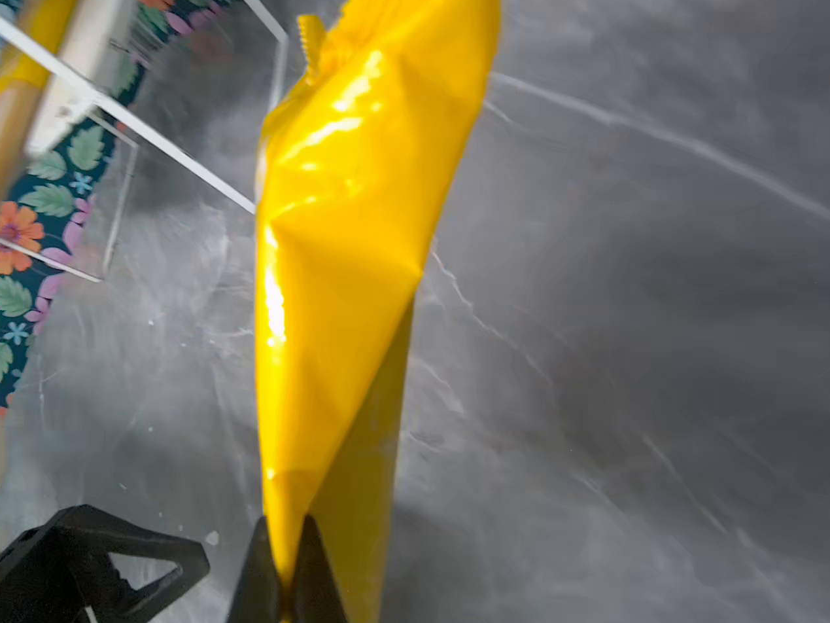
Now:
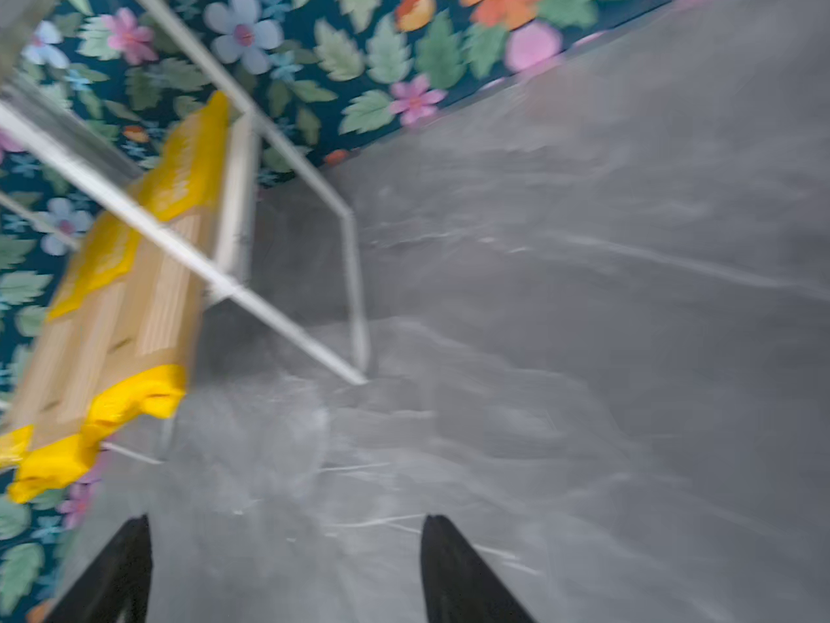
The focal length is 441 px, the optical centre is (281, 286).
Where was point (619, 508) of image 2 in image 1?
[419, 325]
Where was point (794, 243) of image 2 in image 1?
[656, 75]
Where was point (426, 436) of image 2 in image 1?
hidden
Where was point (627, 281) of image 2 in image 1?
[499, 113]
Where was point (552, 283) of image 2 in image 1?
hidden
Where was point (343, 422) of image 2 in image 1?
[238, 248]
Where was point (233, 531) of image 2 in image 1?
[144, 338]
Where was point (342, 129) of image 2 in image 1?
out of view
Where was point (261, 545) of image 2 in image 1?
[162, 348]
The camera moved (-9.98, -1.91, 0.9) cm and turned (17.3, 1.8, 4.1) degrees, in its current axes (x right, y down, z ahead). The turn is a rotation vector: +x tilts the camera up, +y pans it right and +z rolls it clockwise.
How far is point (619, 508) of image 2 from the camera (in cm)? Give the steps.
Match in image 1: (419, 325)
Lens distortion: small, but non-square pixels can throw off triangulation
Depth ≈ 22.9 cm
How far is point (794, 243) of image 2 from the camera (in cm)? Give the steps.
Match in image 1: (656, 75)
Lens distortion: small, but non-square pixels can throw off triangulation
Depth ≈ 23.0 cm
